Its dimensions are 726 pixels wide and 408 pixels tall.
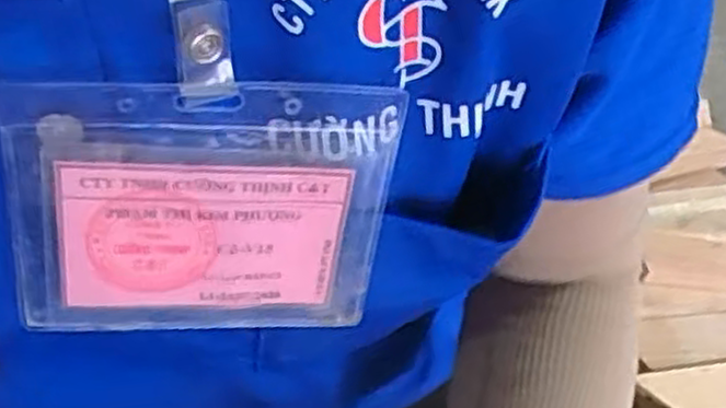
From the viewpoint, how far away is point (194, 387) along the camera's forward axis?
1.091ft

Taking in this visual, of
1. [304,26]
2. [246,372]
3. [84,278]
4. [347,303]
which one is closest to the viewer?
[304,26]

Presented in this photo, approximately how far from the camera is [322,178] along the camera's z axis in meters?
0.23

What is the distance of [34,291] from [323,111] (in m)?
0.10

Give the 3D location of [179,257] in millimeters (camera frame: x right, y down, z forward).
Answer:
(-52, 15, 233)

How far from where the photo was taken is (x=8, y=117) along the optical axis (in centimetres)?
19.6

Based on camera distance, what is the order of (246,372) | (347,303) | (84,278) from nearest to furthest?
(84,278) → (347,303) → (246,372)

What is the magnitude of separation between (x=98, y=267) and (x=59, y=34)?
68mm

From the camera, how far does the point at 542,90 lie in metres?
0.23

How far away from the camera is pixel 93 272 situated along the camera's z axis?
22.9cm

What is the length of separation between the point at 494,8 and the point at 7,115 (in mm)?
123

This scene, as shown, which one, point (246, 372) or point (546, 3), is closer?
point (546, 3)

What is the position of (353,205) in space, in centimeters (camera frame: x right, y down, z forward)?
(-0.3, 0.0, 23.6)

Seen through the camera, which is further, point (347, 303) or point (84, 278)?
point (347, 303)

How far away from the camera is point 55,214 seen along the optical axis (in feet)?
0.71

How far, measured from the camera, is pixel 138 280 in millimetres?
234

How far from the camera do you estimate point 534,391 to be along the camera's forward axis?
34.0cm

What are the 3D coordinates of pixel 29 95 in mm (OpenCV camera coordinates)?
(-79, -26, 193)

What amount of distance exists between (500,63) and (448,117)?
21 millimetres

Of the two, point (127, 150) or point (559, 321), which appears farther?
point (559, 321)

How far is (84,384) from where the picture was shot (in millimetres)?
302

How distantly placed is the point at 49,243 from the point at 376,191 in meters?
0.09

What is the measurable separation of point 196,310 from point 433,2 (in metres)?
0.11
